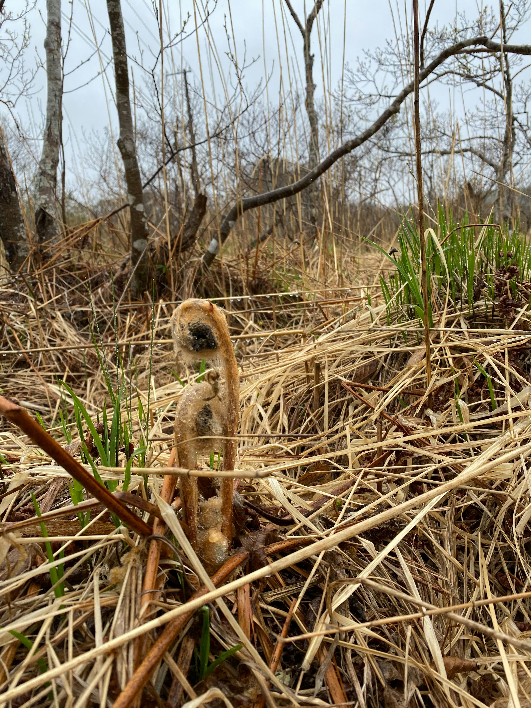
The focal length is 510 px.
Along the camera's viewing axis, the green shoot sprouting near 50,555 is 219 millimeters out.
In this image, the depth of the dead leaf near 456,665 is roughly 247 millimeters.
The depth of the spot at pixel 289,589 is 261 millimeters.
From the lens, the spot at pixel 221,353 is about 232 millimeters away.
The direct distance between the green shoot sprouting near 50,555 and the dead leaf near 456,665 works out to 196 millimeters.
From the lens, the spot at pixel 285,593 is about 258 millimeters away.
